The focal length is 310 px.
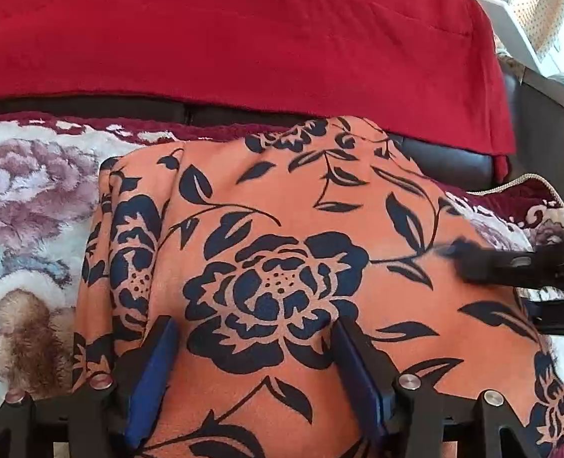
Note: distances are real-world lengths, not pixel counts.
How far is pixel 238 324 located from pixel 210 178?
0.290 feet

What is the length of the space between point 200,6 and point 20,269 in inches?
16.31

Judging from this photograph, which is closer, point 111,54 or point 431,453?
point 431,453

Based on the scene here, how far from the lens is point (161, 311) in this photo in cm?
11.0

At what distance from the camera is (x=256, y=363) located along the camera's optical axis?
97 mm

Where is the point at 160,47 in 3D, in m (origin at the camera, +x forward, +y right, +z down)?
(0.343, -0.158, -0.249)

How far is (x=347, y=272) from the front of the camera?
12.8 cm

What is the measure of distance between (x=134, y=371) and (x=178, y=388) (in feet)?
0.066

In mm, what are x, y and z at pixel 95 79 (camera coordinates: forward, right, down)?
(318, -240, -202)

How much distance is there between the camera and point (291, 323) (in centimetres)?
10.9

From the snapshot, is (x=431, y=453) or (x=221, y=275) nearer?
(x=431, y=453)

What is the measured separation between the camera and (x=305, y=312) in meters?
0.113

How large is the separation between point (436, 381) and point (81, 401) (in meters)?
0.116

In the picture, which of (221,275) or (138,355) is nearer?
(138,355)

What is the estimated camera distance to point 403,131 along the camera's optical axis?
469 mm

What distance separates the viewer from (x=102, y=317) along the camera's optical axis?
0.357 feet

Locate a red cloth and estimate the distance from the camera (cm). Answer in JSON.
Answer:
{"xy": [204, 14], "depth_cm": 35.6}

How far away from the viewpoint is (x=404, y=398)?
0.226 feet
